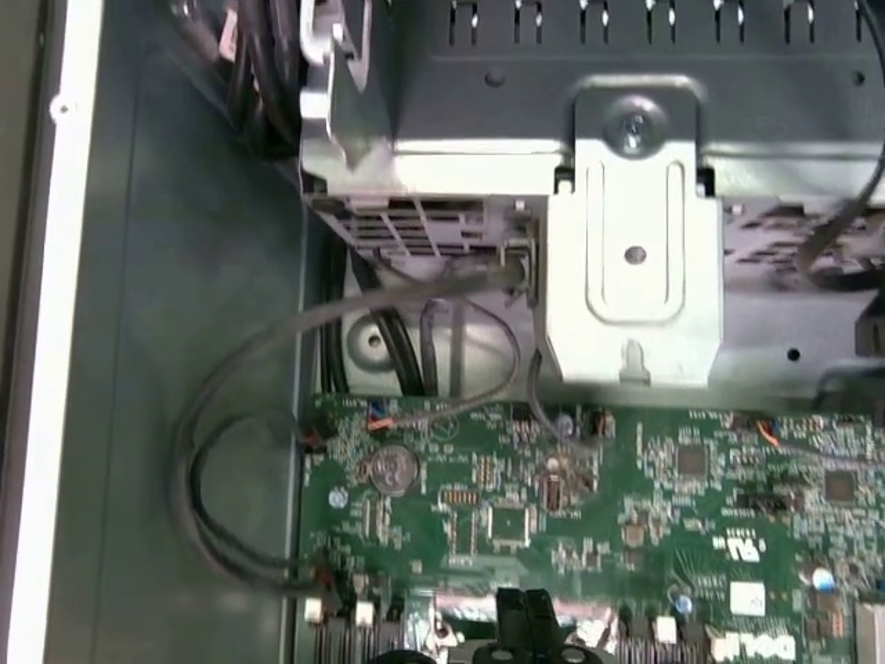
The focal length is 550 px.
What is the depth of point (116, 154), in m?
0.12
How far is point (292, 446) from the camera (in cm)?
23.0
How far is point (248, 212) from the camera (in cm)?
18.3
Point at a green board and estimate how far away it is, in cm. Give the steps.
Location: (674, 512)
Edges: (588, 629), (597, 408)
Size in the image = √((597 − 588)² + (629 − 408)²) = 221 px
True size ≈ 9.0 cm
Depth = focal length × true size / size in the image = 550 × 9.0 / 221 = 22.4 cm
